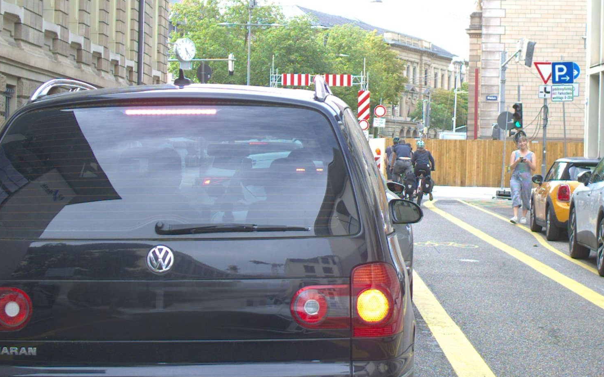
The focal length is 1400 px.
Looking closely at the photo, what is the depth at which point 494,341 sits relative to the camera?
36.1 feet

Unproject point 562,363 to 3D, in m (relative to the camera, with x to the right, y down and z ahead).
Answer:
(1.86, 1.24, 9.98)

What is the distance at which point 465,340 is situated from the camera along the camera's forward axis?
10959 millimetres

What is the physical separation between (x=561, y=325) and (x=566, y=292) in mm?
2926

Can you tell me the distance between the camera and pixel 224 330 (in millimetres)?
4721

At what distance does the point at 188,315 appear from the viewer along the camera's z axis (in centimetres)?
476

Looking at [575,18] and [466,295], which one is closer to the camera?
[466,295]

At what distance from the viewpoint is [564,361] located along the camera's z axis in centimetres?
1012

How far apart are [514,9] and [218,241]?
190 feet

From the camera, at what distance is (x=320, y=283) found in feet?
15.5

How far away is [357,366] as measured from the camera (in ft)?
15.5

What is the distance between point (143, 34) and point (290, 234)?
136ft

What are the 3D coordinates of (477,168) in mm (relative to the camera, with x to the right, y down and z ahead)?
(7418, -853, 59250)

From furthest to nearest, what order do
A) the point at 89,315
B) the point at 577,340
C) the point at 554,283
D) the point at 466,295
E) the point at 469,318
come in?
the point at 554,283, the point at 466,295, the point at 469,318, the point at 577,340, the point at 89,315

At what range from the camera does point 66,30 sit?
32080 mm

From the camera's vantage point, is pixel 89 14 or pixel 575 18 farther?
pixel 575 18

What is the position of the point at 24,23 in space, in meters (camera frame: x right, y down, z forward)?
(-5.64, -3.33, 28.60)

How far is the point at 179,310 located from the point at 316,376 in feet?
1.69

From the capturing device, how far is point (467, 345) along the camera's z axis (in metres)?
10.8

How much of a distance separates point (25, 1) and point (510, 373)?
848 inches

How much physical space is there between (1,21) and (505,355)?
1737 cm

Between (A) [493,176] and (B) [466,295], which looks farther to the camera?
(A) [493,176]

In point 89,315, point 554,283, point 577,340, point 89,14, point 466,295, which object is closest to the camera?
point 89,315
